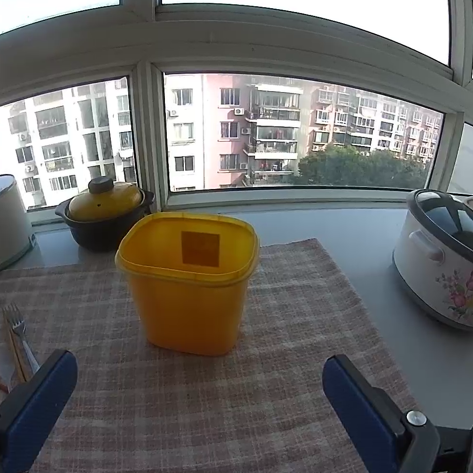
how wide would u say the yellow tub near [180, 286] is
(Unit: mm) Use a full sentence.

The real-world width of the yellow tub near [180, 286] is close to 134 mm.

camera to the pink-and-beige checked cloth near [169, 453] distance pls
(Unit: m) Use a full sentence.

From where the picture was taken, the pink-and-beige checked cloth near [169, 453] is about 0.263 m away.

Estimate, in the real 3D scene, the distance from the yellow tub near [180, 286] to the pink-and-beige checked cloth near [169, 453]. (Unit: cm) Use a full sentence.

The actual distance between the yellow tub near [180, 286] and the pink-and-beige checked cloth near [169, 453] is close to 17.7 cm.

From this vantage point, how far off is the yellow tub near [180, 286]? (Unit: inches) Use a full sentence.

The yellow tub near [180, 286] sits 11.1 in from the camera.

